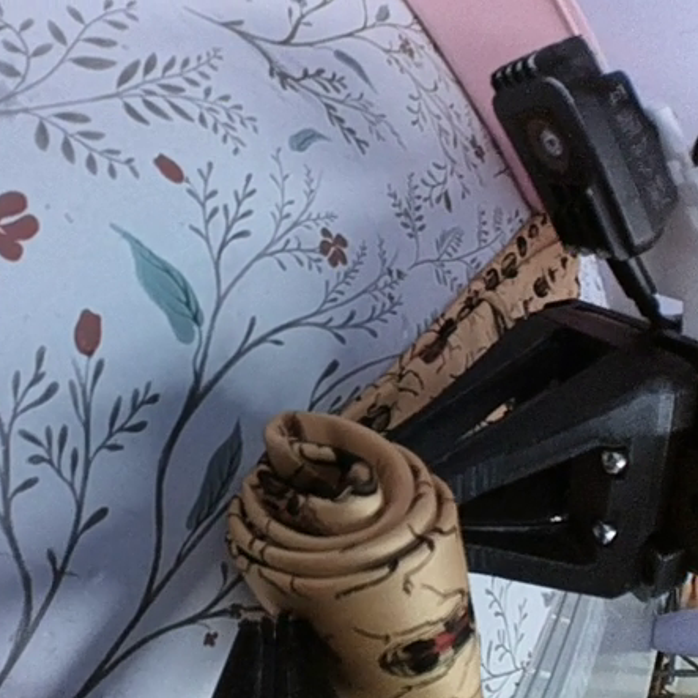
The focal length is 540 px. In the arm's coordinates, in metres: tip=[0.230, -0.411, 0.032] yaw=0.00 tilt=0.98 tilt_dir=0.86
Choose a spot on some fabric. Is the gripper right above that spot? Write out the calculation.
Fabric: at (344, 538)
Going straight down, the gripper lands at: (275, 641)
Offset right in the image ≈ -0.005 m (measured parallel to the ground, though from here the point appears right of the landing spot)
Offset up in the image ≈ 0.021 m
Image right, in the arm's axes = (cos(yaw), sin(yaw)) = (cos(0.00), sin(0.00)) = (1.000, 0.000)
Image up, in the arm's axes = (-sin(yaw), cos(yaw)) = (0.000, 1.000)
Move = offset right * image right + offset up * image up = -0.005 * (1.000, 0.000) + 0.021 * (0.000, 1.000) = (-0.005, 0.021) m
Goal = tip + move = (0.230, -0.411) + (-0.005, 0.021) = (0.225, -0.390) m
Length of the move = sqrt((-0.005)^2 + 0.021^2) = 0.022 m
Lined up (within 0.02 m)? 0.022 >= 0.02, so no
